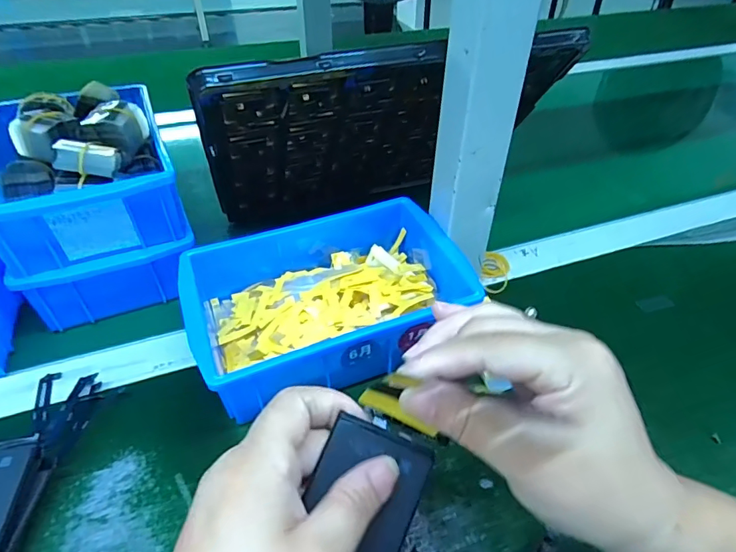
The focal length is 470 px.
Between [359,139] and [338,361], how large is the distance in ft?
0.68

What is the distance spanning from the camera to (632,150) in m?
1.63

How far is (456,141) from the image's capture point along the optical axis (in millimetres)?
334

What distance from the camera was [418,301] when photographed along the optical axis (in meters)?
0.37

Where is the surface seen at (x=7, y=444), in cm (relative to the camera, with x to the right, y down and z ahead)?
(-20.9, 9.8, 28.4)

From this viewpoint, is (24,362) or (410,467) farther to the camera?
(24,362)

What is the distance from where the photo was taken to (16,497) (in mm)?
264

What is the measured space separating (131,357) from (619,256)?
44.2 cm

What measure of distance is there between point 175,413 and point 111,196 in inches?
6.38

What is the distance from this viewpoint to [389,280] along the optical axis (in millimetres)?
401

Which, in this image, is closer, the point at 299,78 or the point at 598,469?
the point at 598,469

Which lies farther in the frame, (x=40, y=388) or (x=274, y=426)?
(x=40, y=388)

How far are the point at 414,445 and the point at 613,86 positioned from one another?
63.62 inches

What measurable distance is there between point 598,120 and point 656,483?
167.8 centimetres

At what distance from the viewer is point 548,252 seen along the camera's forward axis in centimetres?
47.1

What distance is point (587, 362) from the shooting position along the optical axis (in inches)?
6.87

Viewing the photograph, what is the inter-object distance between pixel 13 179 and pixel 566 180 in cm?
198.1

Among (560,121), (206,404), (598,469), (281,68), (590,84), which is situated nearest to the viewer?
(598,469)

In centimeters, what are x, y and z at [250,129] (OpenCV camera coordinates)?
(-8.7, -10.9, 35.7)

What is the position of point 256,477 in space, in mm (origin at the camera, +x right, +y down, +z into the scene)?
(-39, 71, 169)

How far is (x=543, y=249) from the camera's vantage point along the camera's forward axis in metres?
0.48

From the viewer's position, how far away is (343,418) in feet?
0.69

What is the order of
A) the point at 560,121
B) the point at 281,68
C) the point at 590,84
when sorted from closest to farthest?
the point at 281,68, the point at 590,84, the point at 560,121
